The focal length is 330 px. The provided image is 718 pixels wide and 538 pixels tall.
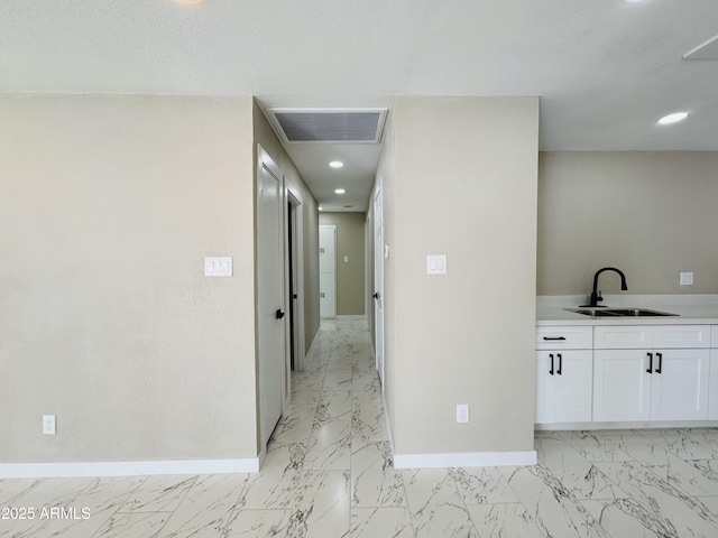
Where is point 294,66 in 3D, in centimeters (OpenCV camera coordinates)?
(-33, -104, 168)

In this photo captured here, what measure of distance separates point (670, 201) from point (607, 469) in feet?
7.93

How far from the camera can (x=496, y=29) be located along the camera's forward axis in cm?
143

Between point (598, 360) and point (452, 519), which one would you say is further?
point (598, 360)

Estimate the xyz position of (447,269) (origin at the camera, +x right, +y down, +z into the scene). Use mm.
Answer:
(549, 3, 2031)

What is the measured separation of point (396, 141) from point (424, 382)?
151cm

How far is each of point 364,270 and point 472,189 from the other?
4988mm

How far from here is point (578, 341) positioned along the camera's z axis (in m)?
2.31

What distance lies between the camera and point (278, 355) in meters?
2.64

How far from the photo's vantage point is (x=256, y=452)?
2.03m

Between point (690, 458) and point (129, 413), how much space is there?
3587mm

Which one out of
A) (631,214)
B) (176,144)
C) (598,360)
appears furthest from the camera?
(631,214)

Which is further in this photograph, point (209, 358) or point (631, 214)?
point (631, 214)

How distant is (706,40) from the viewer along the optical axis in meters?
1.50

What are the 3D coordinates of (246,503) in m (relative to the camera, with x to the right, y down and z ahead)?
(-0.61, 1.28, 1.77)

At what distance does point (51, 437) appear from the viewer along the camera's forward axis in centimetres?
197

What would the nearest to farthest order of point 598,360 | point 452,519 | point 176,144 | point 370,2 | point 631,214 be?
1. point 370,2
2. point 452,519
3. point 176,144
4. point 598,360
5. point 631,214

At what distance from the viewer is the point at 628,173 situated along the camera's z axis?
2.93 m

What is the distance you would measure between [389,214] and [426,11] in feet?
3.86

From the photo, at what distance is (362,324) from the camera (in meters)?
6.32

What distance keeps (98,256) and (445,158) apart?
2.20 meters

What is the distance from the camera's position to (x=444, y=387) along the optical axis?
6.72 feet
